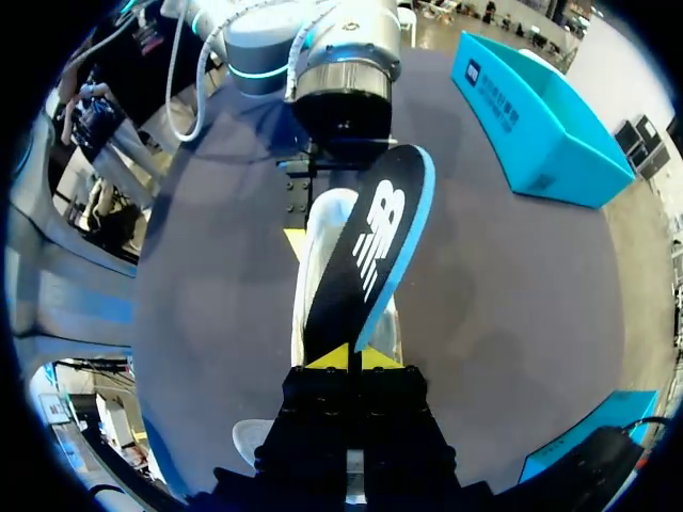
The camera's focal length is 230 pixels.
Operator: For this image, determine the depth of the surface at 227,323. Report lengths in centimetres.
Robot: about 23.6cm
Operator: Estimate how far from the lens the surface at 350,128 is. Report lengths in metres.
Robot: about 0.141m
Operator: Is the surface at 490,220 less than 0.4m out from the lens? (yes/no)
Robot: yes
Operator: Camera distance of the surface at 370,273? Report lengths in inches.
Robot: about 4.1in
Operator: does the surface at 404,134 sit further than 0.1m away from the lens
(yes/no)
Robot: yes
